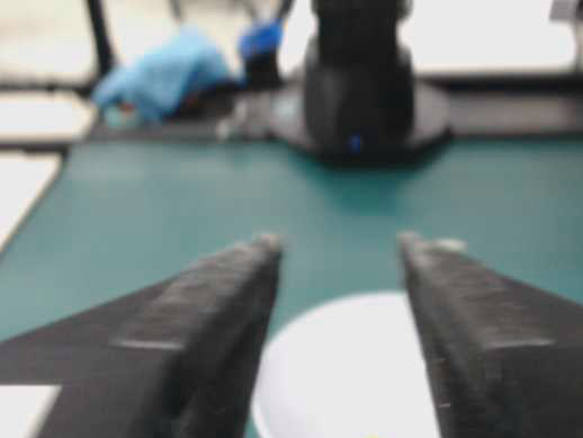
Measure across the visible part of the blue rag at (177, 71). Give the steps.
Real size ≈ 13.0 cm
Endpoints: (121, 103), (217, 49)
Size in the image = √((217 - 121)² + (103 - 49)²) = 110 px
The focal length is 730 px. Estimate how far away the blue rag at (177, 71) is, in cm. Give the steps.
Depth = focal length · real size / size in the image = 730 · 13.0 / 110 = 86.3 cm
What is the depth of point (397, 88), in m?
0.724
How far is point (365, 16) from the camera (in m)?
0.667
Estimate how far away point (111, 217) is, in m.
0.659
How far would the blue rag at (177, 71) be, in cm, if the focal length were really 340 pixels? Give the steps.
Depth = focal length · real size / size in the image = 340 · 13.0 / 110 = 40.2 cm
